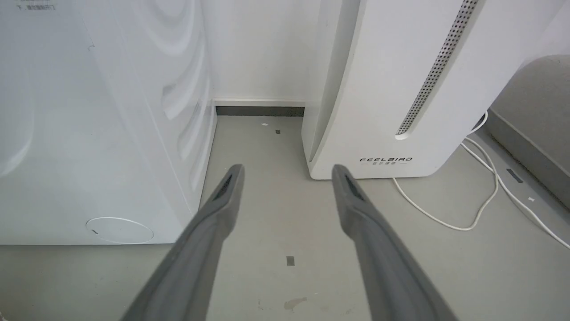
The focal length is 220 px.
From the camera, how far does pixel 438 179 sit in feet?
2.22

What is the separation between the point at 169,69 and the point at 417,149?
1.905 ft

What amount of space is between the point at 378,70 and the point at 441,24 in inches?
4.45

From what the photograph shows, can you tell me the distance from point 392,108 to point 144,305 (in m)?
0.49

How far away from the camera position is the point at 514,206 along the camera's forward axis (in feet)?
2.00

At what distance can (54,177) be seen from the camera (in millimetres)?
287

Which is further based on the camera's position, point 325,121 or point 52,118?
point 325,121

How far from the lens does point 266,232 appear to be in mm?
524

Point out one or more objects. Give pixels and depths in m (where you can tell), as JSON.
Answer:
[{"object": "washing machine", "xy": [88, 133], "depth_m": 0.244}, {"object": "white cable", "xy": [481, 210]}, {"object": "grey raised block", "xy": [534, 112]}, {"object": "white FEELBIRD appliance", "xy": [400, 88], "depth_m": 0.415}]

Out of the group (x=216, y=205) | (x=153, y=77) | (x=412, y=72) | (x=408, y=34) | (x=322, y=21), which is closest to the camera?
(x=216, y=205)

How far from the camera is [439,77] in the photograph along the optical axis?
41.1cm

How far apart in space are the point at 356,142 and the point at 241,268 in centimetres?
37.9

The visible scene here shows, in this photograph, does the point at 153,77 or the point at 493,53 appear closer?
the point at 153,77

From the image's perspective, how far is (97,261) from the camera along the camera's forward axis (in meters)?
0.44

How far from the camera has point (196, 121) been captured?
0.54 m

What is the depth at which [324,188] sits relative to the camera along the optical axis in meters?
0.63

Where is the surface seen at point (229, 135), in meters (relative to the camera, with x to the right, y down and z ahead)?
(-0.189, -0.083, 0.774)

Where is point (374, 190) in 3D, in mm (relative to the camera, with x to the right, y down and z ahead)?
(263, 91, 630)
